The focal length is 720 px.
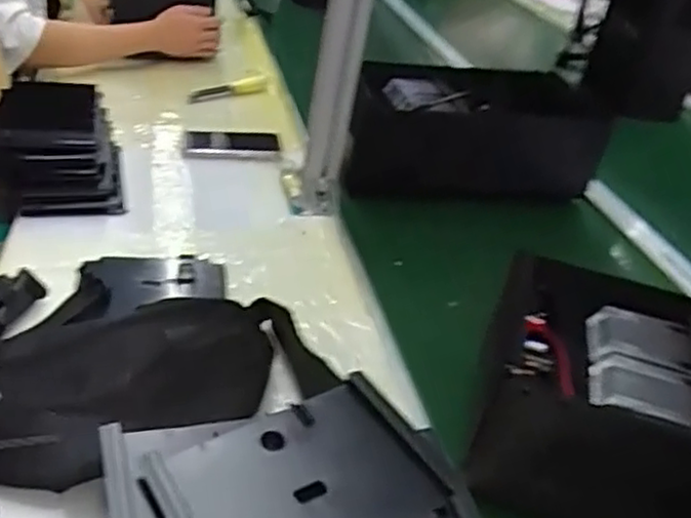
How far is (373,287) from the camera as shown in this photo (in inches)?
33.92

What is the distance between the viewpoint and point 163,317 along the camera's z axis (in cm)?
59.3

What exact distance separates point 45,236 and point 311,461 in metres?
0.469

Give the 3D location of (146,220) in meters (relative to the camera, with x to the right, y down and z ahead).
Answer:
(-0.242, -0.047, 0.847)

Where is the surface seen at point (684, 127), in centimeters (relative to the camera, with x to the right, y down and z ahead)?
(64.1, -25.4, 146.6)

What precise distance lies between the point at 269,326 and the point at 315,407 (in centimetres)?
16.6

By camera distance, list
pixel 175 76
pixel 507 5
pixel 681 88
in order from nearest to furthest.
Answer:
pixel 175 76, pixel 681 88, pixel 507 5

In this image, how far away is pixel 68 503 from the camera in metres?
0.510

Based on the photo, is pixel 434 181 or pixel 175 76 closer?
pixel 434 181

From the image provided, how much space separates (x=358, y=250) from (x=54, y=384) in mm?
434

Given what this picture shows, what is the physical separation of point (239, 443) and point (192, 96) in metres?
0.792

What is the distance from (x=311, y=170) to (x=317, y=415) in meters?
0.470

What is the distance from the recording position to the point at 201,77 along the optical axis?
126.0 centimetres

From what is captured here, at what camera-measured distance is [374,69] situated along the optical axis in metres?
1.067

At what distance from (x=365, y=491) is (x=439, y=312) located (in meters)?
0.371

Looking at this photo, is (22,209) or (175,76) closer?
(22,209)

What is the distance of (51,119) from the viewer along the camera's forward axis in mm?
854

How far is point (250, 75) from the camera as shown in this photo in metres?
1.230

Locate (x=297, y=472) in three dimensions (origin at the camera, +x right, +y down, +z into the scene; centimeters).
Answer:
(-3.4, 14.5, 49.7)

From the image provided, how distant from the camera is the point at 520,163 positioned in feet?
3.429

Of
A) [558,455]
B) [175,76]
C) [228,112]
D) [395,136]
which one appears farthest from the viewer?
[175,76]

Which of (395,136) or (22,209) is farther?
(395,136)

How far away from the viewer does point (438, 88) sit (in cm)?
108.7
